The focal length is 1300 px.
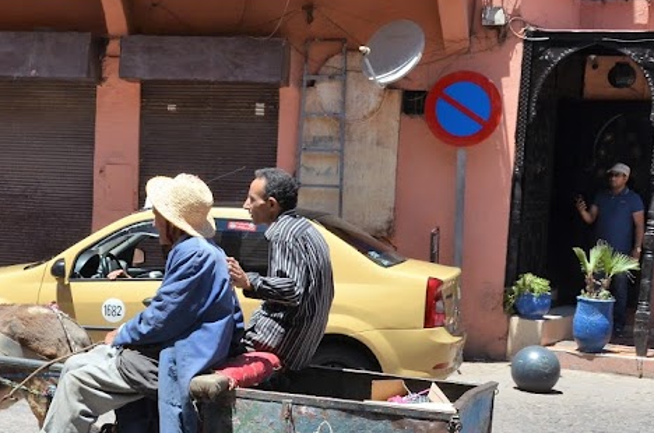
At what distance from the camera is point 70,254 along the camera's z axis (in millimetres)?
10970

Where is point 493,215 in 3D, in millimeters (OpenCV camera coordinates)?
(1798, 4, 14545)

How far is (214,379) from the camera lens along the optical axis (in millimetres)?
5363

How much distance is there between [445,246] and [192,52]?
3599mm

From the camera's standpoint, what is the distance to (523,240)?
15575 mm

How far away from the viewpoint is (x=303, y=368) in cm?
604

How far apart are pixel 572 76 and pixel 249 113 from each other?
4672mm

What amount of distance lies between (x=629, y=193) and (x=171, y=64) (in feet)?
18.1

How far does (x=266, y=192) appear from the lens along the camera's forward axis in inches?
227

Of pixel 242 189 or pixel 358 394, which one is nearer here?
pixel 358 394

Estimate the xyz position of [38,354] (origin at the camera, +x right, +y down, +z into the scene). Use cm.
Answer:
(-147, 70, 652)

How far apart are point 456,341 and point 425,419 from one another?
18.1 feet

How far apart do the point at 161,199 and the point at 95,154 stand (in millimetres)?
9866

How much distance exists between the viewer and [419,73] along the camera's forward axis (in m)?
14.8

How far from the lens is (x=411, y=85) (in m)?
14.8

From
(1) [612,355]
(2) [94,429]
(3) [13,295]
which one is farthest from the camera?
(1) [612,355]

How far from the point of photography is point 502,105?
1447 cm

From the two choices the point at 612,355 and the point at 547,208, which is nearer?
the point at 612,355

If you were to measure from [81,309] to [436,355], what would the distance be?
9.68ft

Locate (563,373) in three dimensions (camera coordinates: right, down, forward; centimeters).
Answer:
(239, 161, 1357)

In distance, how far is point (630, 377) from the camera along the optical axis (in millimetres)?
13496

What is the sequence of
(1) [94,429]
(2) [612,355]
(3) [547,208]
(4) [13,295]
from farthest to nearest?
1. (3) [547,208]
2. (2) [612,355]
3. (4) [13,295]
4. (1) [94,429]
